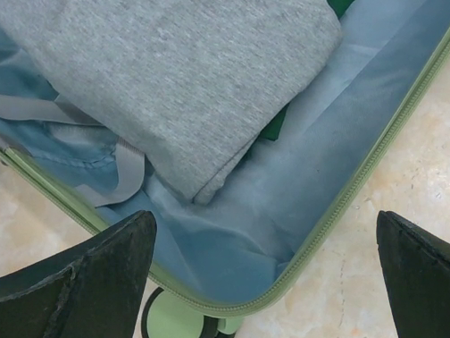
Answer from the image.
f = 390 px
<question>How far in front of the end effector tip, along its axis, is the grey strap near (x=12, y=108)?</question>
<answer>16.0cm ahead.</answer>
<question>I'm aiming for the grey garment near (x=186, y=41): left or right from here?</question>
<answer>From what I can see, left.</answer>
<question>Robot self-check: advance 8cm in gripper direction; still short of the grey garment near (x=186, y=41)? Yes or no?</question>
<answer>yes</answer>
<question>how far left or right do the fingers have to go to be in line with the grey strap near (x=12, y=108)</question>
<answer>20.8cm to the left, approximately.</answer>
